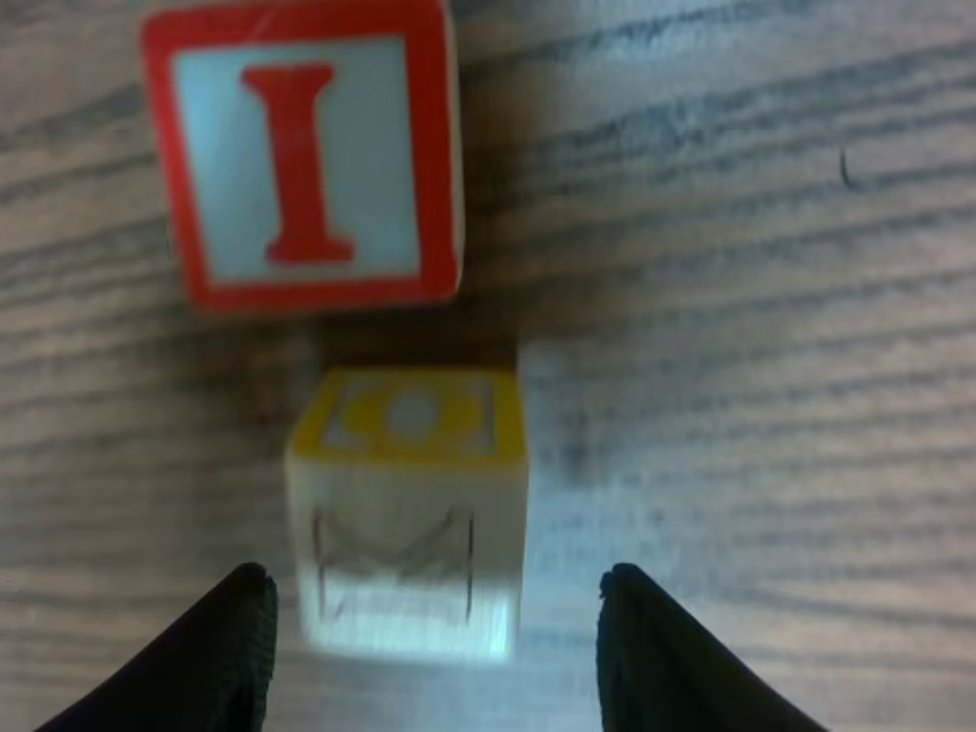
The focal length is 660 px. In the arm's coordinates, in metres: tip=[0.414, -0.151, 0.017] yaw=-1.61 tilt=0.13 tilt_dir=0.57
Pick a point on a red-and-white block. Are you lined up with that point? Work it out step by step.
Red-and-white block: at (299, 84)
Where the gripper would land: (420, 601)
Error right in the image ≈ -0.012 m
Error up in the image ≈ 0.069 m
Image right, in the arm's axes = (cos(yaw), sin(yaw)) = (cos(-1.61), sin(-1.61)) = (-0.039, -0.999)
Image up, in the arm's axes = (-sin(yaw), cos(yaw)) = (0.999, -0.039)
Move = error right * image right + error up * image up = -0.012 * (-0.039, -0.999) + 0.069 * (0.999, -0.039) = (0.069, 0.009) m
Goal = tip + move = (0.414, -0.151) + (0.069, 0.009) = (0.483, -0.142) m
Length of the move = sqrt(0.069^2 + 0.009^2) = 0.070 m
Lined up (within 0.02 m)? 0.070 >= 0.02, so no
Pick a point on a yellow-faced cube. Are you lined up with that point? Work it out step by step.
Yellow-faced cube: at (409, 456)
Where the gripper would land: (420, 601)
Error right in the image ≈ -0.001 m
Error up in the image ≈ 0.027 m
Image right, in the arm's axes = (cos(yaw), sin(yaw)) = (cos(-1.61), sin(-1.61)) = (-0.039, -0.999)
Image up, in the arm's axes = (-sin(yaw), cos(yaw)) = (0.999, -0.039)
Move = error right * image right + error up * image up = -0.001 * (-0.039, -0.999) + 0.027 * (0.999, -0.039) = (0.027, 0.000) m
Goal = tip + move = (0.414, -0.151) + (0.027, 0.000) = (0.441, -0.151) m
Length of the move = sqrt(0.027^2 + 0.000^2) = 0.027 m
Lined up (within 0.02 m)? 0.027 >= 0.02, so no
